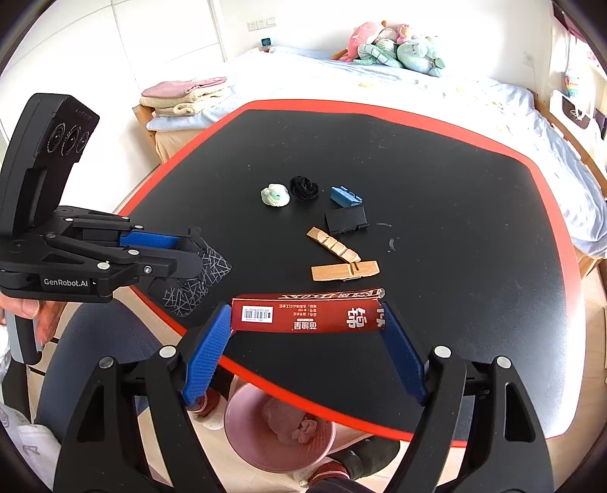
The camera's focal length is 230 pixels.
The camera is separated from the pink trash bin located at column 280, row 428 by 46 centimeters.
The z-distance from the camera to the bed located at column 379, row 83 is 72 centimeters.
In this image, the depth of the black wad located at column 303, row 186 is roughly 26 centimeters.
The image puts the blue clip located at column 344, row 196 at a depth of 25 centimeters.
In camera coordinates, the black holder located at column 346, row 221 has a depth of 23 centimeters.
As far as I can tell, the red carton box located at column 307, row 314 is 11 centimeters from the camera.
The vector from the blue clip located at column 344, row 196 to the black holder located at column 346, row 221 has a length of 3 centimeters.
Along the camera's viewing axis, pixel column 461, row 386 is 5 centimeters out.
